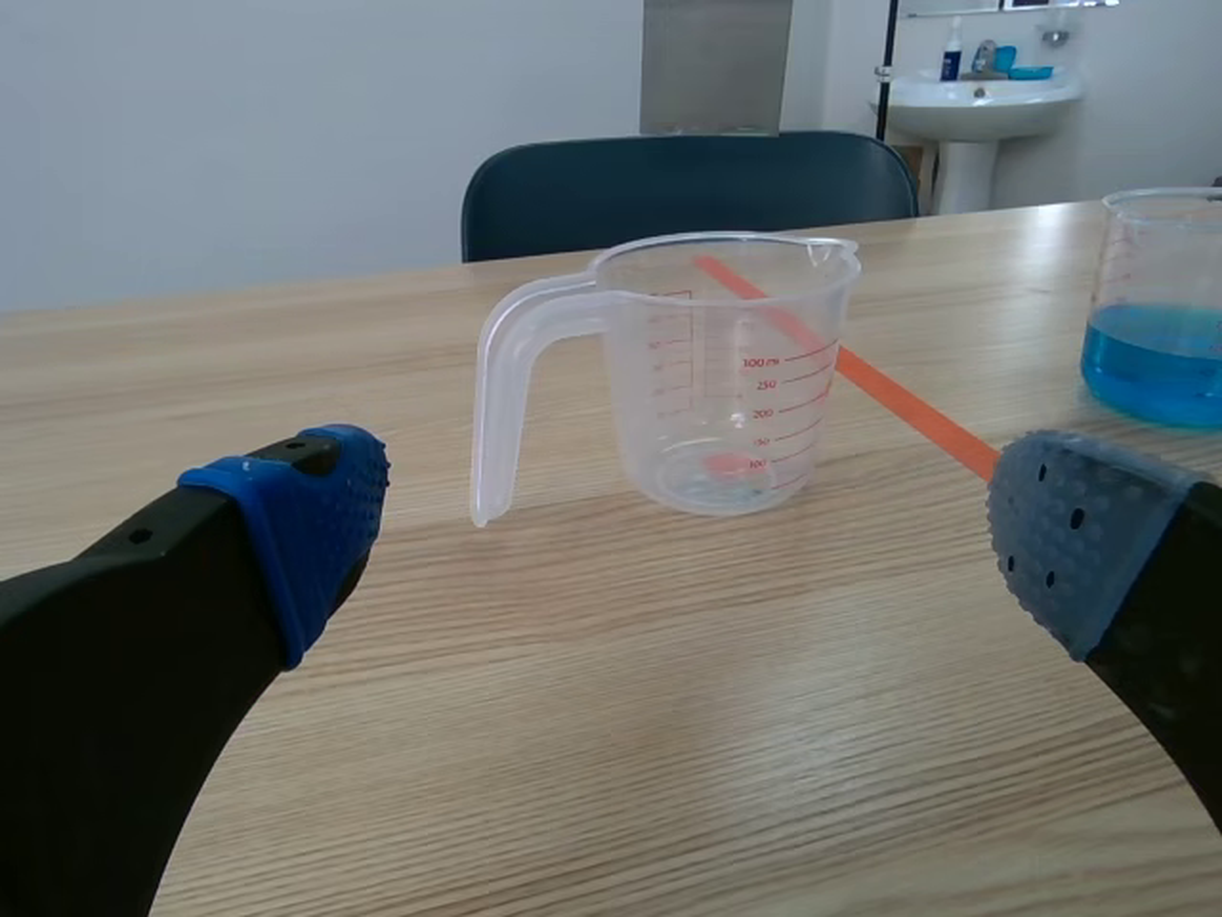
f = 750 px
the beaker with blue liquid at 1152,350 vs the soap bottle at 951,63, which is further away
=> The soap bottle.
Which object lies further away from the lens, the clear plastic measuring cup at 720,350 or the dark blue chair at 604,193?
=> The dark blue chair.
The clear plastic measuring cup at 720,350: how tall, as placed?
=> About 3.5 inches.
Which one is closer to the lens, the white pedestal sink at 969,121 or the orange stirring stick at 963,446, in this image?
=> The orange stirring stick.
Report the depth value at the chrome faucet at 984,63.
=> About 86.7 inches.
